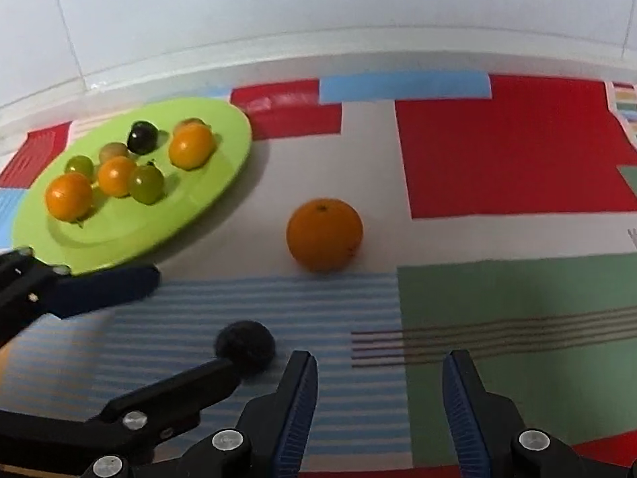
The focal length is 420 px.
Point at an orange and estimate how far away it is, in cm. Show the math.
Position in the image: (326, 226)
Edges: (286, 235), (362, 235)
Apparent size = 362 − 286 = 76 px
True size ≈ 4.1 cm
Distance from the camera = focal length × true size ÷ apparent size = 420 × 4.1 ÷ 76 = 22.7 cm
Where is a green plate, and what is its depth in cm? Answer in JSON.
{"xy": [121, 229], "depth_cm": 25.0}
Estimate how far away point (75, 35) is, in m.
0.305
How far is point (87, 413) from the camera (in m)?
0.164
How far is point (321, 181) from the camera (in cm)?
28.2
